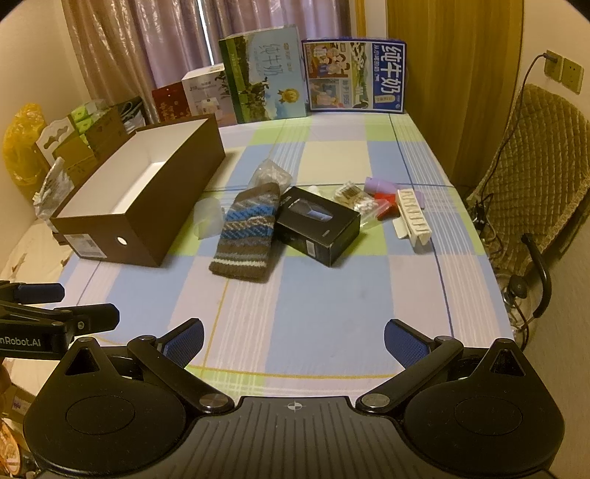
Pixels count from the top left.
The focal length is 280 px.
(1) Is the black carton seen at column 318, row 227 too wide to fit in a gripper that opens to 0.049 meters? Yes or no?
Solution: Yes
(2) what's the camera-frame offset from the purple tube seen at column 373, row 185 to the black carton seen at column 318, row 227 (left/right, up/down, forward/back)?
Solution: Left: 0.103 meters / down: 0.081 meters / back: 0.079 meters
